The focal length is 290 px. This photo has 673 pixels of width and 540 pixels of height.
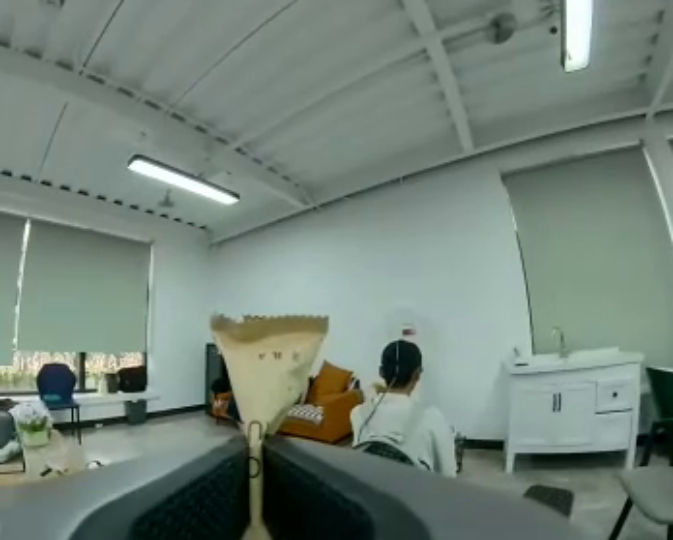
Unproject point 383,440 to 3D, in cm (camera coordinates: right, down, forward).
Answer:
(18.9, 58.9, 95.5)

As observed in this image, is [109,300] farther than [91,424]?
Yes

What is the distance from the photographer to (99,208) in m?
2.828

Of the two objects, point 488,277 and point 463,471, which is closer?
point 463,471

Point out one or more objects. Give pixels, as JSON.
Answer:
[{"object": "wrapper", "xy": [263, 357]}]

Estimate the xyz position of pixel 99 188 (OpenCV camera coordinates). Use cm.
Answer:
(-264.0, -101.0, 260.0)

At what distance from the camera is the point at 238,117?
214.5 centimetres

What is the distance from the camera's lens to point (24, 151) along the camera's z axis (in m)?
1.651

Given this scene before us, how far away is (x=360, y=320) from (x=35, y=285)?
12.160 feet

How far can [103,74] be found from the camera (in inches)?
53.39

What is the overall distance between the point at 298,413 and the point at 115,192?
126.95 inches

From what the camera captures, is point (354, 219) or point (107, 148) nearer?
point (107, 148)

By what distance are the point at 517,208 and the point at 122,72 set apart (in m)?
3.326

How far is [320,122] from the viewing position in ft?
7.834

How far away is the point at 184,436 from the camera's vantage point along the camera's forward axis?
8.321ft

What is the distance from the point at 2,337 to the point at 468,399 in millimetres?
4749

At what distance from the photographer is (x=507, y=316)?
250.3 cm

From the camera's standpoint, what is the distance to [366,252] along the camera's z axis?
321.7cm
